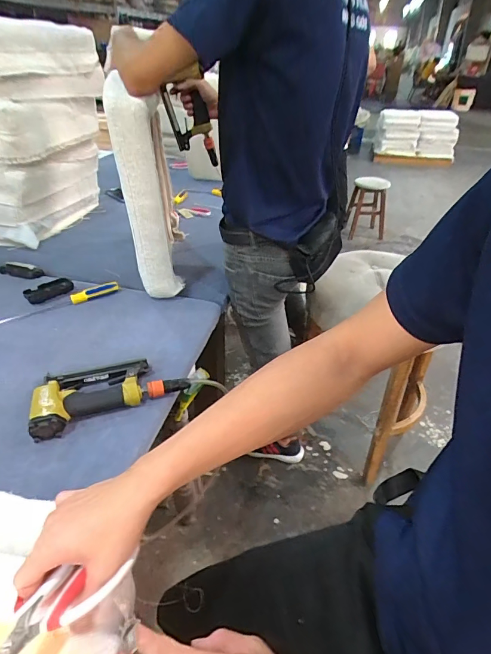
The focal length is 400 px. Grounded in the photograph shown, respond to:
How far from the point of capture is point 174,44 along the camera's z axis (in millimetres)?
752

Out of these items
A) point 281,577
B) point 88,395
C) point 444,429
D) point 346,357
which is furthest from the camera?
point 444,429

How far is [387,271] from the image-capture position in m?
1.233

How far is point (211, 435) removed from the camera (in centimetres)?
39.1

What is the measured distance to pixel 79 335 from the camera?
2.846ft

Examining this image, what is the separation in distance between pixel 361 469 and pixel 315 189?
109.7cm

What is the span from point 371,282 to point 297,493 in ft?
2.599

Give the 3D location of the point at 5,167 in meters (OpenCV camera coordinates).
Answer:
(-0.665, -0.442, 1.093)

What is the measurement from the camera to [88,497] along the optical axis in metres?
0.374

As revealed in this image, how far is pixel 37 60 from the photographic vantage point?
3.679 feet

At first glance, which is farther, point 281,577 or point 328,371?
point 281,577

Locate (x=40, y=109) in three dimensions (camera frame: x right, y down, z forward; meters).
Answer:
(-0.579, -0.617, 1.119)

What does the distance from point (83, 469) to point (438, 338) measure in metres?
0.509

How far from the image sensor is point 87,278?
109.3 cm

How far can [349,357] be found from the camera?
42.4 centimetres

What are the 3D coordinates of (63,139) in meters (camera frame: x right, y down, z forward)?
(-0.561, -0.580, 1.220)

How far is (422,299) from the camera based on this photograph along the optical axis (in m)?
0.350

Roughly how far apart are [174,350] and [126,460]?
272mm

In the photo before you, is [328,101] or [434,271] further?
[328,101]

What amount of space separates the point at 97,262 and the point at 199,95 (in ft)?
1.735

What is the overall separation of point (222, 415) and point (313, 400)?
100 millimetres

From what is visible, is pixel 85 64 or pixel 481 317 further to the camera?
pixel 85 64

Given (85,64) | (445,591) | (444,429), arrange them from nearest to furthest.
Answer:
(445,591)
(85,64)
(444,429)
